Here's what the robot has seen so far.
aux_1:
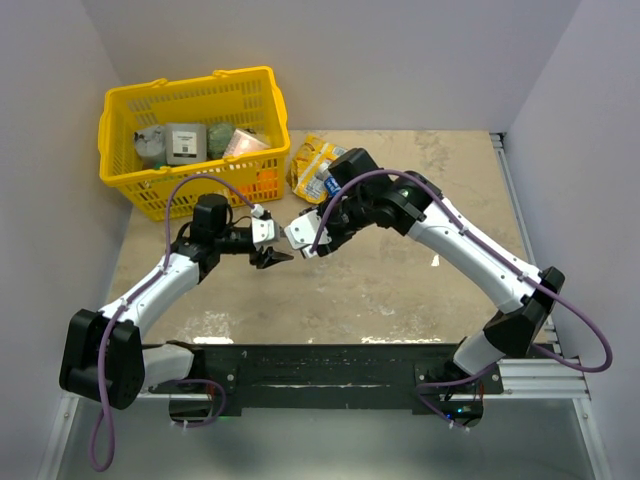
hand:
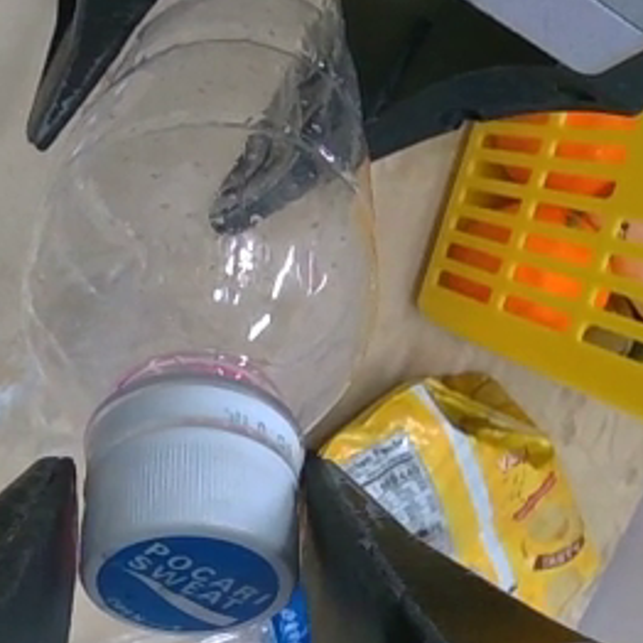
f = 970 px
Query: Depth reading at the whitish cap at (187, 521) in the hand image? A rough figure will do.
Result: Roughly 125 mm
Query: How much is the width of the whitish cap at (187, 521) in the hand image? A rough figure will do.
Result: Roughly 29 mm
